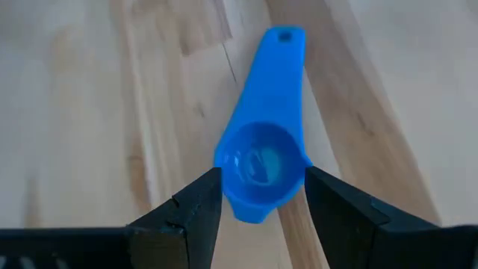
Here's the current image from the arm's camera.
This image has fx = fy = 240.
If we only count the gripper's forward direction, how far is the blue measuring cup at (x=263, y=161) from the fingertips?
1.4 in

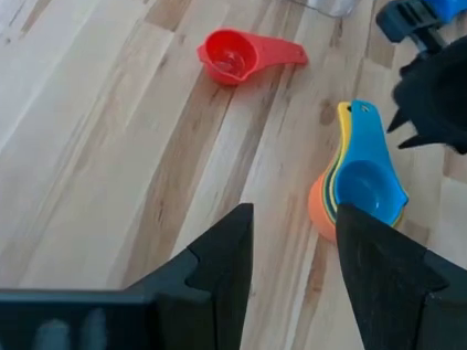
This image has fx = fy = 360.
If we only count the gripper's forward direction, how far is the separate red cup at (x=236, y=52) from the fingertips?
12.8 in

